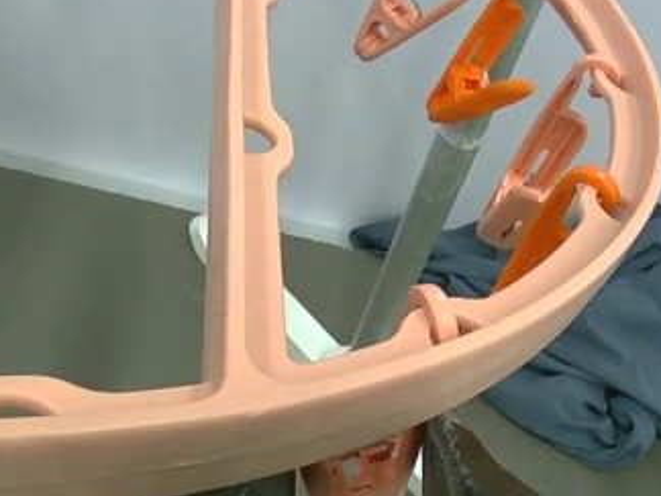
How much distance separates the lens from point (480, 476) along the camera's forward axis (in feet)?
0.331

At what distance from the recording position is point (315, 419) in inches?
4.18

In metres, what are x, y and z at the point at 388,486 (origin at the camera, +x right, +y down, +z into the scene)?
(0.010, 0.041, 0.135)

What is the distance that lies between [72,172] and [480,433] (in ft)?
1.311

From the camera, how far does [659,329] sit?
646 millimetres

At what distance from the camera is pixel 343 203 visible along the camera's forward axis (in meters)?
0.718

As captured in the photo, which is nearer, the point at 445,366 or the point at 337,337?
the point at 445,366

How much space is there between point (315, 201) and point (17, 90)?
0.849 feet

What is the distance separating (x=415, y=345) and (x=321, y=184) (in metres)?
0.592

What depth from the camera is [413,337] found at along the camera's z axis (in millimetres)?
118

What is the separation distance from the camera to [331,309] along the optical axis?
0.652 meters

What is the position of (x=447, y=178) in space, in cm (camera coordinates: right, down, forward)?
(6.2, -3.6, 42.3)

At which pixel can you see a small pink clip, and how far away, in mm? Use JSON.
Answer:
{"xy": [362, 476], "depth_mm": 131}

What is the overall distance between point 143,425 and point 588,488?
0.567m

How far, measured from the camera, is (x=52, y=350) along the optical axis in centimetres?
55.7

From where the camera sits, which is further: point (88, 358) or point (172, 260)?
point (172, 260)

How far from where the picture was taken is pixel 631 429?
60.1cm

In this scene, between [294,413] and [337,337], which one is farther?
[337,337]

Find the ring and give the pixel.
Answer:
(302, 388)
